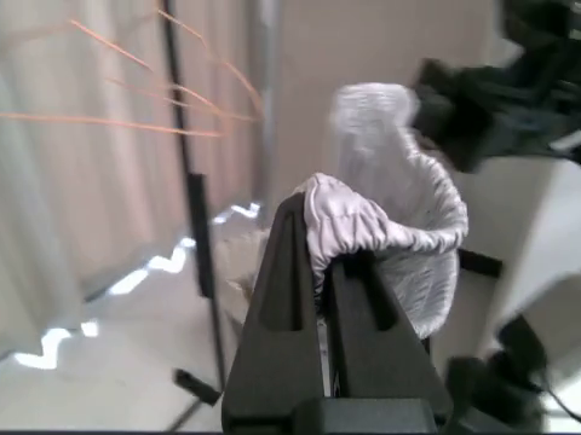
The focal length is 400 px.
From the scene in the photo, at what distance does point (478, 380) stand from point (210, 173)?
5.091 ft

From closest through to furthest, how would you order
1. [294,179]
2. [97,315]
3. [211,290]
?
[211,290] → [97,315] → [294,179]

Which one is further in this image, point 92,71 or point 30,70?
point 92,71

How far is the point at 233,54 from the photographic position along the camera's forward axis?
183.3cm

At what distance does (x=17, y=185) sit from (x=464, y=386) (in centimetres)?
122.4

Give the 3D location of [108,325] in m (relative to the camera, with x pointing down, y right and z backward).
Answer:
(0.402, -0.673, -1.433)

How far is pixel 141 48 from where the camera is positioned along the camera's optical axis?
1390 mm

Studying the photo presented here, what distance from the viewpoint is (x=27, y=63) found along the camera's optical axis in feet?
3.563

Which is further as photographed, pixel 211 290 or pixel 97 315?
pixel 97 315

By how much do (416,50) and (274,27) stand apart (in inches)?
23.43

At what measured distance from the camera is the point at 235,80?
1.901 metres

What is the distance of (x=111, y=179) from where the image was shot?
4.744ft

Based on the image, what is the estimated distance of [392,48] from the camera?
1358 mm

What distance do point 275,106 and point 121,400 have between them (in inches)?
49.63

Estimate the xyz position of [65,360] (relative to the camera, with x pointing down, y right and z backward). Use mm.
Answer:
(485, -757, -1298)

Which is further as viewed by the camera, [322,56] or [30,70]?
[322,56]

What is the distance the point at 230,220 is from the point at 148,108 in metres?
0.775

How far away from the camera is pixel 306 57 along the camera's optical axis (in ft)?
5.093

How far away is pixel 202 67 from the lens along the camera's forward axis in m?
1.680

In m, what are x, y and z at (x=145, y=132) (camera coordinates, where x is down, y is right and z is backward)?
(-0.323, -0.545, -1.474)

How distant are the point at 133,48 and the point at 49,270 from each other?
0.808 m

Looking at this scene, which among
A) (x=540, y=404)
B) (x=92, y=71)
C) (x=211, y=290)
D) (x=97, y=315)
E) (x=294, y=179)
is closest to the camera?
(x=540, y=404)

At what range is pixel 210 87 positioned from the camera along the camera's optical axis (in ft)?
5.757
